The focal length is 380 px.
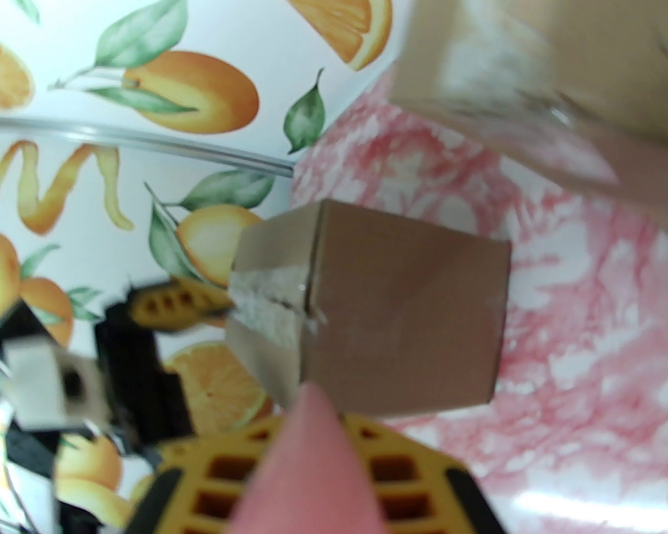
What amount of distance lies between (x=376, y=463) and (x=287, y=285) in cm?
15.9

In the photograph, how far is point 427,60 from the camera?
0.119 meters

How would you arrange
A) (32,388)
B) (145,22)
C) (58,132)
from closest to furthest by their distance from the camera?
(32,388) < (145,22) < (58,132)

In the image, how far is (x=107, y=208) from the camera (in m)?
0.694

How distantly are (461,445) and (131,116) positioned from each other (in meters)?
0.807

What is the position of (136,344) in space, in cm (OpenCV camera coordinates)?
(-13.3, 5.4, 22.1)

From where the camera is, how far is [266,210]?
86.4cm

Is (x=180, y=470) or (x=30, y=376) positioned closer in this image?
(x=180, y=470)

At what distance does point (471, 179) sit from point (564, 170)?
0.203 m

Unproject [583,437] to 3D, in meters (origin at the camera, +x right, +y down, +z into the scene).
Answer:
(0.169, 0.116, 0.180)

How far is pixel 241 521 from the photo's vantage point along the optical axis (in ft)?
0.158

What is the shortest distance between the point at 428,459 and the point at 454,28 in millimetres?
130

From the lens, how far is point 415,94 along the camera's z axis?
0.125 meters

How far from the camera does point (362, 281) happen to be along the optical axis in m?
0.209

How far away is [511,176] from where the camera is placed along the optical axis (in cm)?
27.6

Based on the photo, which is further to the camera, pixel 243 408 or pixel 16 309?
pixel 243 408

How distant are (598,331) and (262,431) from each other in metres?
0.220

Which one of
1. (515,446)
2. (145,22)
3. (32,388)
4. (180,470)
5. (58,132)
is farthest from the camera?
(58,132)

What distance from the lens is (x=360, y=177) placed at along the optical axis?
0.524m

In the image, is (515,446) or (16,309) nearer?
(16,309)

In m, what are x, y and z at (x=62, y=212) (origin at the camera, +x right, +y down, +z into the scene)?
(-0.597, -0.112, 0.641)

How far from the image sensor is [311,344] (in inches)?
7.76

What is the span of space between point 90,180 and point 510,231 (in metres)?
0.815
